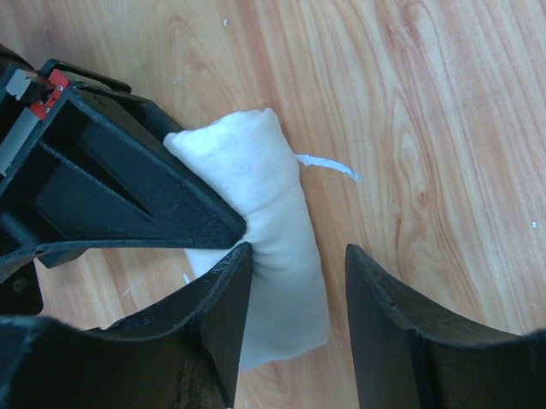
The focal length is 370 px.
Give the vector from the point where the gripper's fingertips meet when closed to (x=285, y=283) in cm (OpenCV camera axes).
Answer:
(-0.5, 1.4, 0.6)

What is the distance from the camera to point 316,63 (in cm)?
16.3

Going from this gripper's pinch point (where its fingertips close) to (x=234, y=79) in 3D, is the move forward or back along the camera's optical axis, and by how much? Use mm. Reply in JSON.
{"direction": "forward", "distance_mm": 35}

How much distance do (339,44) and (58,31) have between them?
186 millimetres

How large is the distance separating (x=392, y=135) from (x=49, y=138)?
132 mm

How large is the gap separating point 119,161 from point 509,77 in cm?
14.9

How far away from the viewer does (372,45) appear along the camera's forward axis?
5.92 inches

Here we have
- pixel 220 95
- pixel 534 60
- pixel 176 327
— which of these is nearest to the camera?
pixel 176 327

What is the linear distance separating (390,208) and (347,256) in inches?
1.38

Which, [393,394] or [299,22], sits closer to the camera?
[393,394]

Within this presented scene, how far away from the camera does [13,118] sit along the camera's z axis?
146mm

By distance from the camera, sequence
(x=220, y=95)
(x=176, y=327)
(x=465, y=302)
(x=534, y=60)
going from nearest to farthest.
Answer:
(x=176, y=327), (x=534, y=60), (x=465, y=302), (x=220, y=95)

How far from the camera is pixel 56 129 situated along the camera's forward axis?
0.457ft

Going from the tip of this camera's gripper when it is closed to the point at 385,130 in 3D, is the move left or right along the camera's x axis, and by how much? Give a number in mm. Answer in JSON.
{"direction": "right", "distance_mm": 37}

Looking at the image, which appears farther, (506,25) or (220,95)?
(220,95)

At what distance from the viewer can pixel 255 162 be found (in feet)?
0.487

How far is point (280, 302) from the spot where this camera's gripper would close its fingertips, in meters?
0.025

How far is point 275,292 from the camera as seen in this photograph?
155mm

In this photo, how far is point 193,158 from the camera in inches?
5.75

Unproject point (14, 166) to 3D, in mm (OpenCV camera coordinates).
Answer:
(-94, -14, 141)

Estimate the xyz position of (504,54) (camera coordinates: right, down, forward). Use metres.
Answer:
(0.085, -0.055, 0.128)

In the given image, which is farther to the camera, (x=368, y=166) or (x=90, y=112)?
(x=368, y=166)

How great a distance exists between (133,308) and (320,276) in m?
0.138

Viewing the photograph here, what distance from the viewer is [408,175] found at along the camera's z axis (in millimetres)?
150

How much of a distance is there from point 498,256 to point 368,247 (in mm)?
52

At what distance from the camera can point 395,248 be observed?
0.512 ft

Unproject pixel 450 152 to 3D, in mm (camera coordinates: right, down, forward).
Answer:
(71, -20, 141)
